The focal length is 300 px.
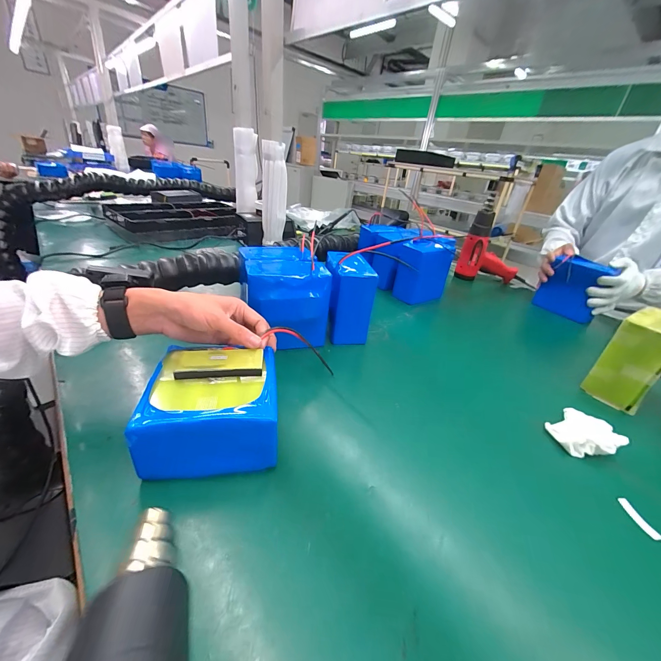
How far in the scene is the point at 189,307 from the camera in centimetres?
36.7

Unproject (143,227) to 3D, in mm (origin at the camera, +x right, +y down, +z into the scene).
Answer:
(-603, -331, 962)

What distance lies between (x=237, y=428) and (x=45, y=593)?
364 mm

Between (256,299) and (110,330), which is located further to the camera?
(256,299)

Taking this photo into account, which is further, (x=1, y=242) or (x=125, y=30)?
(x=125, y=30)

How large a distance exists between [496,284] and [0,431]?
4.163ft

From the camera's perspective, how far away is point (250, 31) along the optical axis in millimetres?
901

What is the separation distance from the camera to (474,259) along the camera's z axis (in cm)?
97.5

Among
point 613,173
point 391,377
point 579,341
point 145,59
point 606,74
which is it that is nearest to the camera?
point 391,377

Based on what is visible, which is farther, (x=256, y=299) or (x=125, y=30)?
(x=125, y=30)

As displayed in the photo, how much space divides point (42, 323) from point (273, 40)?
94.3 centimetres

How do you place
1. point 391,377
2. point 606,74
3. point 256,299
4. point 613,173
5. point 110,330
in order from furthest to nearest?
point 606,74, point 613,173, point 391,377, point 256,299, point 110,330

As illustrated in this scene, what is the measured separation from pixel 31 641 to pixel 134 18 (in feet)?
9.611

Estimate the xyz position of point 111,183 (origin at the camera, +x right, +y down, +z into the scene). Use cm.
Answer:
(-91.5, -61.5, 124.6)

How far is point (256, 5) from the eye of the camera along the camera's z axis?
843 millimetres

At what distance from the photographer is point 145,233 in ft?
3.157

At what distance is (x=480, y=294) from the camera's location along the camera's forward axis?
3.244ft

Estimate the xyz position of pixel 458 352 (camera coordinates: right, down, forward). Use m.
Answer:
(0.261, 0.045, 0.605)

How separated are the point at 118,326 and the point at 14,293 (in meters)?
0.097

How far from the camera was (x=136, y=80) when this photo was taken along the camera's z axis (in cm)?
179.3

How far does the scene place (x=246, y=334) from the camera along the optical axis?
0.383m

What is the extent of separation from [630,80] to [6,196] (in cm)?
311.7

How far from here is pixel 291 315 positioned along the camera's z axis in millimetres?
504
